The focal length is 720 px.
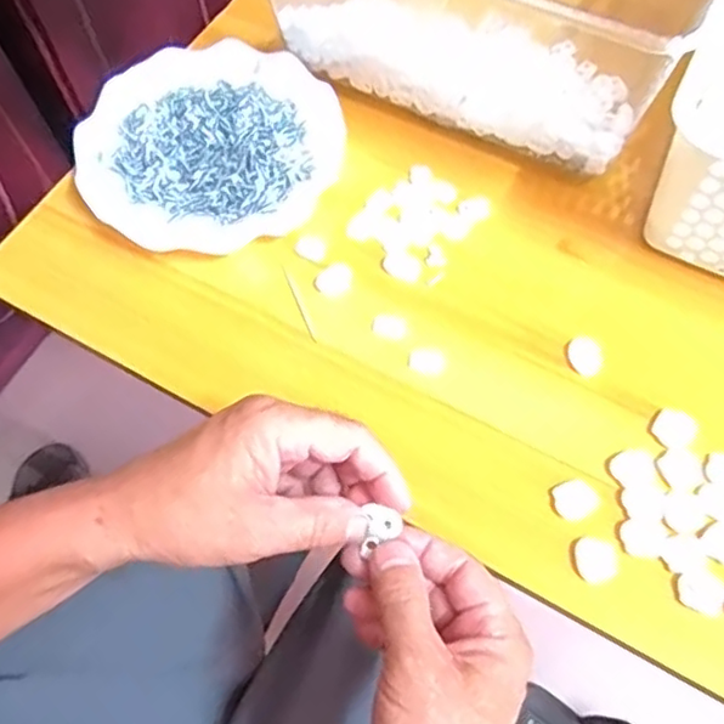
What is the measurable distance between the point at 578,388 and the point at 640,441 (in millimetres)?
47

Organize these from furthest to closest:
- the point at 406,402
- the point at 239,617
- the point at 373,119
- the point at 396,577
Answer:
the point at 373,119, the point at 239,617, the point at 406,402, the point at 396,577

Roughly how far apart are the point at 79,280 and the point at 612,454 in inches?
14.02

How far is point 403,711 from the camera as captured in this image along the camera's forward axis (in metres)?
0.293

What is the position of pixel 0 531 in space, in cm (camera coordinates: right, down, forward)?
(-15.6, 7.3, 30.8)

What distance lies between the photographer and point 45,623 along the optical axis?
0.461m

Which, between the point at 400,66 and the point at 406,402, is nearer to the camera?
the point at 406,402

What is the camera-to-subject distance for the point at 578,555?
0.389m

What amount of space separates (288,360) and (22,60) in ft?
2.082

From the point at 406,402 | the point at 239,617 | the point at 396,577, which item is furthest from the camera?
the point at 239,617

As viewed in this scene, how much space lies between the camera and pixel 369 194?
499mm

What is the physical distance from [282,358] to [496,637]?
21.1 cm

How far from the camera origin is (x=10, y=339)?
36.57 inches

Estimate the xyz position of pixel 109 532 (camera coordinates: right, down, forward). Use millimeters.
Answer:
(-110, 74, 311)

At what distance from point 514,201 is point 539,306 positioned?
8.7 cm

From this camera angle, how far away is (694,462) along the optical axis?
0.407m

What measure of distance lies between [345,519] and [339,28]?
1.180 ft

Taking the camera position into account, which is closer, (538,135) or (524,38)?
(538,135)

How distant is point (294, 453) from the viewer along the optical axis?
0.327 metres

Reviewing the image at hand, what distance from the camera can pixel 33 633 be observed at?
1.503 ft

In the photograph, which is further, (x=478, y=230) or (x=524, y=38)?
(x=524, y=38)

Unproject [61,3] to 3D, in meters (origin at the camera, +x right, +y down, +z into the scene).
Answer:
(-0.327, -0.391, 0.779)

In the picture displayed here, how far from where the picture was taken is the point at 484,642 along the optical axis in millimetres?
319
